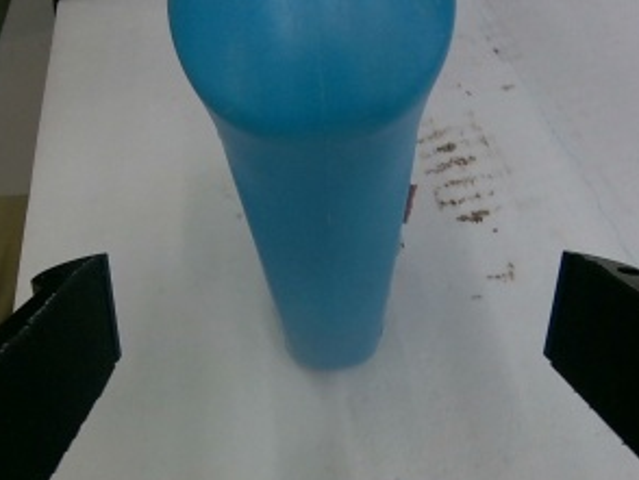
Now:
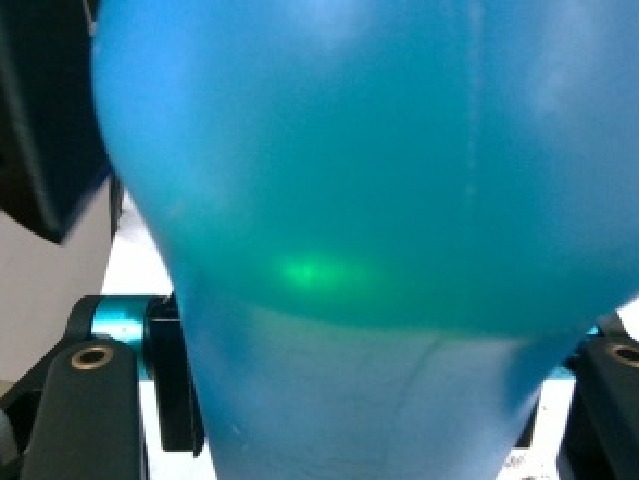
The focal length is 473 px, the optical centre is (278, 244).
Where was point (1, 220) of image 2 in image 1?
out of view
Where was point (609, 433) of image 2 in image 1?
on the gripper
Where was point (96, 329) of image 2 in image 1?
out of view
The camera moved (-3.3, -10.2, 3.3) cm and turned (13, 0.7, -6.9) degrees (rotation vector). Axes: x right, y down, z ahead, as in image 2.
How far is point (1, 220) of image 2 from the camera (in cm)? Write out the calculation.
Match in image 1: out of view, so can't triangulate
Depth ≈ 134.8 cm
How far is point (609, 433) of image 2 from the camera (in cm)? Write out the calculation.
Match in image 1: it moves with the camera, so can't triangulate
Depth ≈ 6.0 cm
